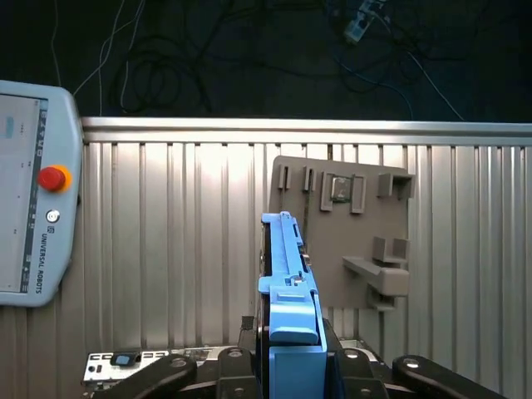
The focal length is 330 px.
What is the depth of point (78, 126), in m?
0.445
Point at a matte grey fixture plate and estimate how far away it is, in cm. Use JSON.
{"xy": [349, 240], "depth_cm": 49.6}
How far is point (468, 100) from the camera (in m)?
1.439
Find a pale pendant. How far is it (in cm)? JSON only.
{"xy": [33, 191], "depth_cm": 43.6}
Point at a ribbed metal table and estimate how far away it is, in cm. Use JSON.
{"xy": [184, 249], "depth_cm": 48.5}
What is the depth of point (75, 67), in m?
1.312
